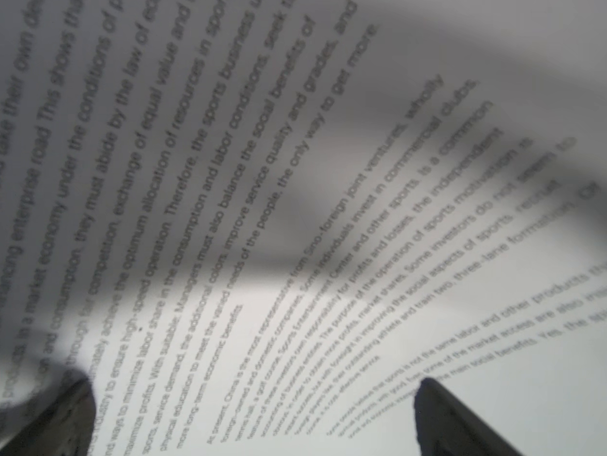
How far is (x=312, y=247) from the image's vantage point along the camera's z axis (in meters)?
0.10

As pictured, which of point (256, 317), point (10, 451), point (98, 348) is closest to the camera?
point (10, 451)

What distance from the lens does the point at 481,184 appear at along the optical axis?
0.335 ft

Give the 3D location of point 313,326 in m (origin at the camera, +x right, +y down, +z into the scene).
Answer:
(0.002, 0.032, 0.119)

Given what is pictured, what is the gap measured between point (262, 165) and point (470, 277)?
0.08 meters

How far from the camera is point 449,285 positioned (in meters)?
0.12

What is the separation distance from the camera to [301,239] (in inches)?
3.97

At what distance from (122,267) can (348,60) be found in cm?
7.3

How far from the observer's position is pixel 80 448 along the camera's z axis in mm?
81

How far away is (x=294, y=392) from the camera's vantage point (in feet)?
0.43

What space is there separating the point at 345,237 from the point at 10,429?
104mm

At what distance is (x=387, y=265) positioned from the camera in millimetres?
113

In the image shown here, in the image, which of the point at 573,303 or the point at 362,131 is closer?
the point at 362,131

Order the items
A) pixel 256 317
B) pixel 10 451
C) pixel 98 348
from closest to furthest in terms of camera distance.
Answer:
pixel 10 451 < pixel 98 348 < pixel 256 317

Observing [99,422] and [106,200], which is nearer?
[106,200]

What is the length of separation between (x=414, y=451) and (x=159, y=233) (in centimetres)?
16.9

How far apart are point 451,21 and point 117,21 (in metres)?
0.07

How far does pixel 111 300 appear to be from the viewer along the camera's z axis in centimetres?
8.2

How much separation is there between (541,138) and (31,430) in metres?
0.14

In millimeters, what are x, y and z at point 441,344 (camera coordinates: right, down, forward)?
(49, 40, 133)

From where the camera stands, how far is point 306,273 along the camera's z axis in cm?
10.8

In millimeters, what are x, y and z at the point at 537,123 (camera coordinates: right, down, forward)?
(61, -26, 97)

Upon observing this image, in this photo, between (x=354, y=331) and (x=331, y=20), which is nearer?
(x=331, y=20)
